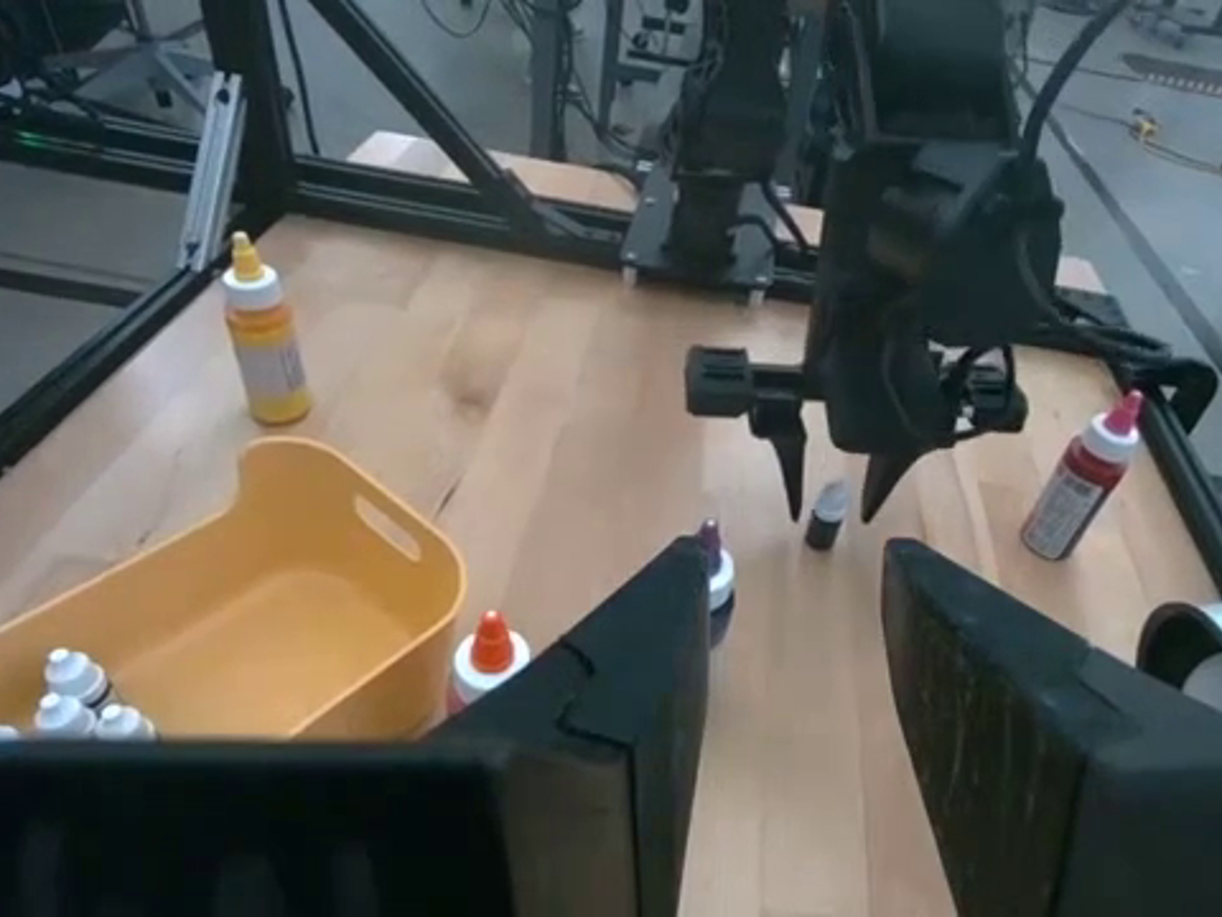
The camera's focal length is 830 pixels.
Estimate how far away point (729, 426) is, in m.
0.569
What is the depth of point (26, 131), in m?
0.691
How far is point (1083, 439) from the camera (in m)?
0.483
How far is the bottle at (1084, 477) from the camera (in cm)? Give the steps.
True span ≈ 11.3 cm
Edges: (1036, 551), (1139, 396)
Span in pixels = √((1139 - 1036)² + (551 - 396)²) = 186 px
Distance = focal length × true span / span in pixels = 830 × 11.3 / 186 = 50.4 cm
